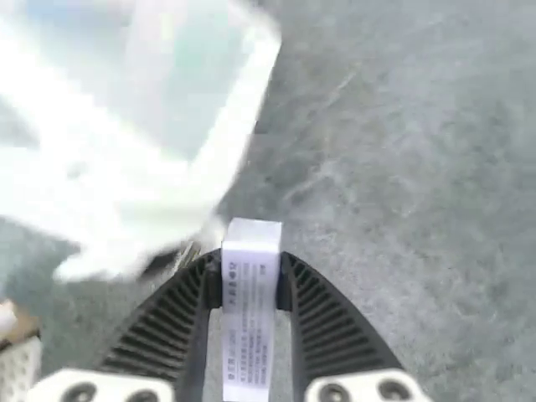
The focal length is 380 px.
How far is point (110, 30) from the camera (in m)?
0.27
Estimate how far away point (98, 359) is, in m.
0.08
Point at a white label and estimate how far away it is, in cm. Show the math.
Position in the image: (249, 292)
Edges: (223, 309), (275, 311)
Span in the image = sqrt((275 - 223)^2 + (311 - 309)^2) = 52 px
Physical span ≈ 1.7 cm
Depth = focal length * physical span / span in the image = 380 * 1.7 / 52 = 12.4 cm
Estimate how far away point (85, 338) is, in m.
0.28
